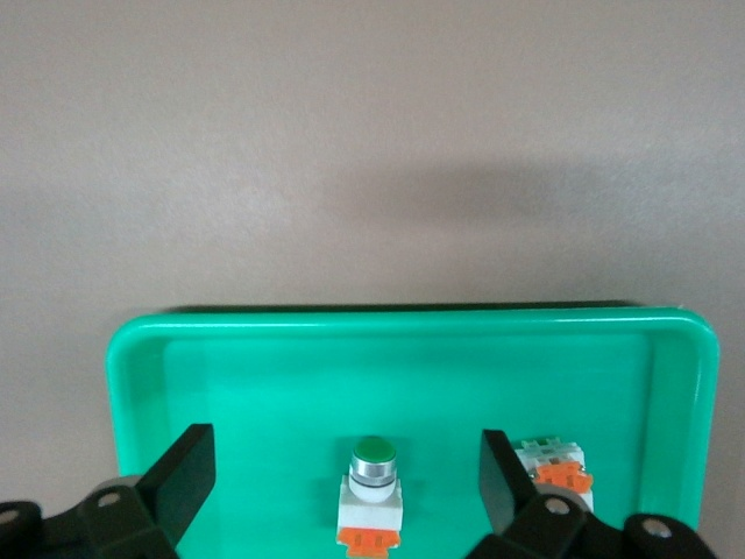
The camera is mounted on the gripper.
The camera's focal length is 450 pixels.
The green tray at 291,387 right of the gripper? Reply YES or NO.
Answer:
NO.
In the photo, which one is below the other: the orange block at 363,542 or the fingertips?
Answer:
In the photo, the orange block at 363,542 is below the fingertips.
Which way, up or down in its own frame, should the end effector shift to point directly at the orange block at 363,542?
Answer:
It's down in the gripper's frame.
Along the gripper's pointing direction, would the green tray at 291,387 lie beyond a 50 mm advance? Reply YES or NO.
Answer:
YES.
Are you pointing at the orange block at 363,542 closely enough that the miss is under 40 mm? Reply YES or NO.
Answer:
NO.
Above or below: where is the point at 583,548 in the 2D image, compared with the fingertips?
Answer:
In the 2D image, the point at 583,548 is below the fingertips.
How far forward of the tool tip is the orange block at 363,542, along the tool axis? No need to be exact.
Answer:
3 in or so.
